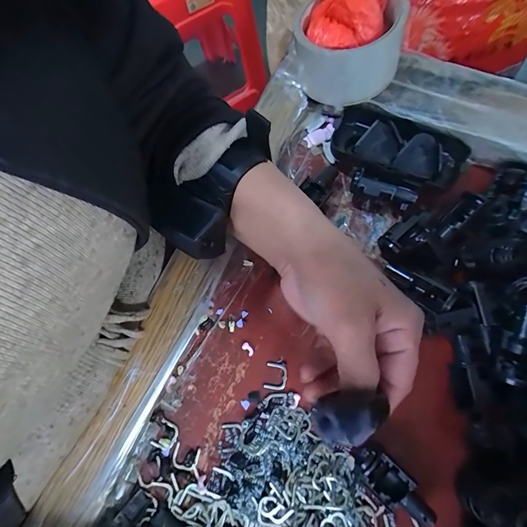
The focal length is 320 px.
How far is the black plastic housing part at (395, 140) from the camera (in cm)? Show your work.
Edge pixels: (335, 129), (459, 172)
Physical size ≈ 11.6 cm
Size in pixels = √((459 − 335)² + (172 − 129)²) = 131 px
Distance from the camera = focal length × physical size ÷ size in pixels = 320 × 11.6 ÷ 131 = 28.3 cm
